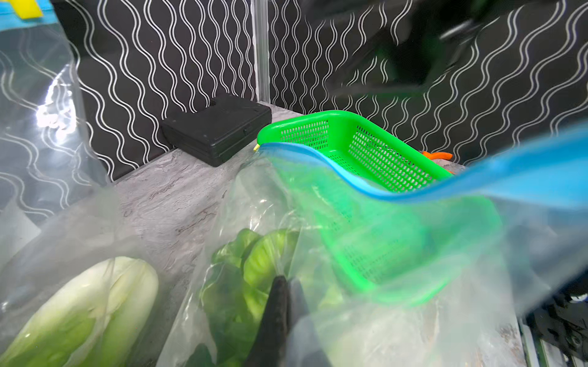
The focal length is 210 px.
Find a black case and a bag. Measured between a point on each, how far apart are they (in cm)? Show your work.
Black case: at (211, 134), depth ~ 46.4 cm
Bag: at (80, 287), depth ~ 20.1 cm
Gap across the image ~ 19.0 cm
Depth gap = 46.4 - 20.1 = 26.3 cm
Straight-line distance = sqrt(gap across the image**2 + depth gap**2) = sqrt(19.0**2 + 26.3**2) = 32.4 cm
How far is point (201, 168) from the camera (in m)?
0.47
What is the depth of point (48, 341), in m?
0.17
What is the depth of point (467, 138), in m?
0.54
